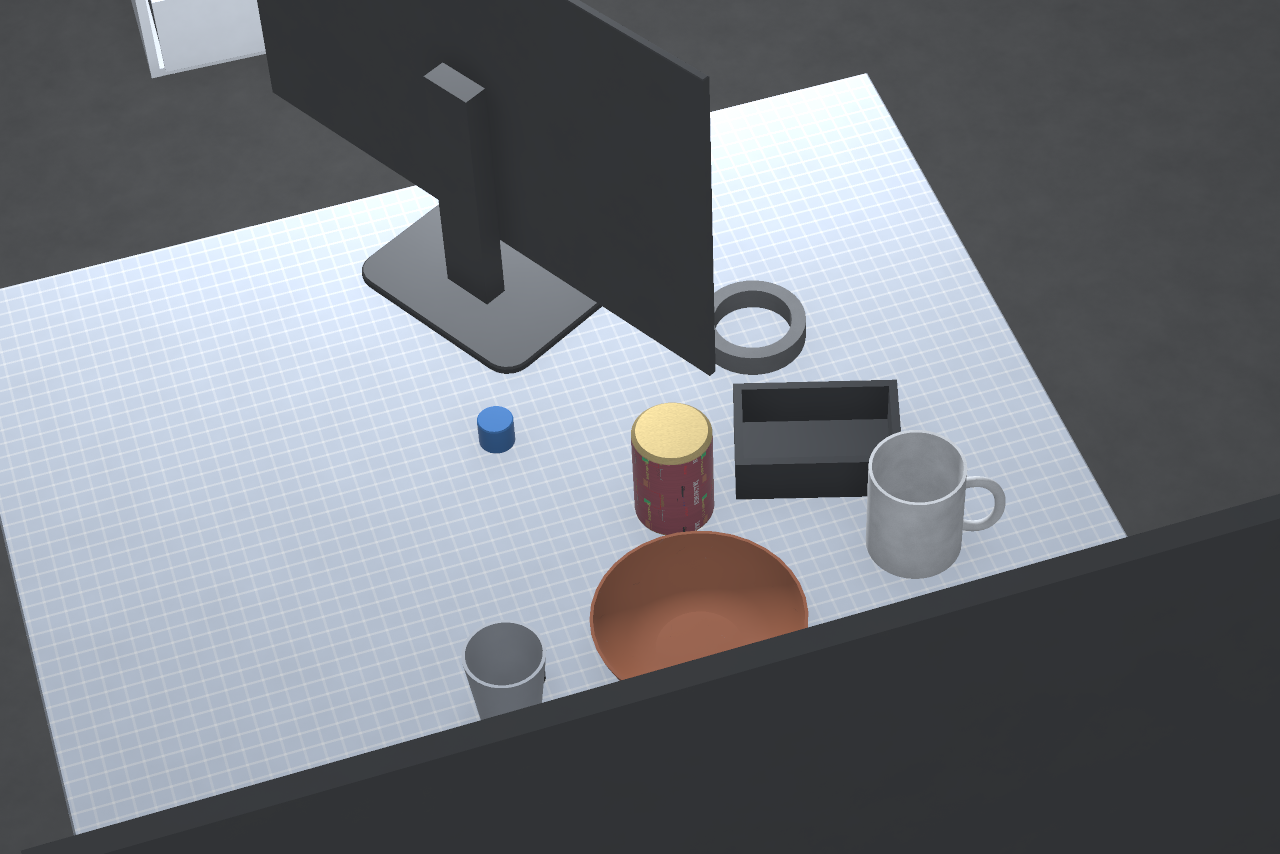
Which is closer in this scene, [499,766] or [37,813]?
[499,766]

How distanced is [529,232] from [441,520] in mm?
294

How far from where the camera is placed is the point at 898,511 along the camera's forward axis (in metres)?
2.624

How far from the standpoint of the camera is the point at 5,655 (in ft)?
11.957

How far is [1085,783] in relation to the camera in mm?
2213

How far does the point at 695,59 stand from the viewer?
4315 millimetres

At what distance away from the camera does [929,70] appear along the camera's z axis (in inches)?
168.61

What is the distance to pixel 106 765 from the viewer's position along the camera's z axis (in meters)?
2.585

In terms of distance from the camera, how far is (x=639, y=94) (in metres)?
2.554

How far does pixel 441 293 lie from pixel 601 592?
1.437 feet

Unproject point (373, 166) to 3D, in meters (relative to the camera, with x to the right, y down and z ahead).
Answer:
(-0.377, -0.369, 4.191)

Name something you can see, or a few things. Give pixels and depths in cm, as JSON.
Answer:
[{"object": "tray", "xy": [810, 436], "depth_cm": 280.2}, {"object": "mug", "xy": [921, 503], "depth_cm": 261.1}]

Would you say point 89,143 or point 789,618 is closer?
point 789,618

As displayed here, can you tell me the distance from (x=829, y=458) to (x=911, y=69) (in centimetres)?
167.1

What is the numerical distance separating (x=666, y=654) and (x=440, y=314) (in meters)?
0.471

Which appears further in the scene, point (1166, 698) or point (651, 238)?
point (651, 238)

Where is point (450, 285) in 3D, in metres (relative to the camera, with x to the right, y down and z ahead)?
(-0.188, -0.140, 2.938)

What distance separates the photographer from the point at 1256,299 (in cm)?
396.5
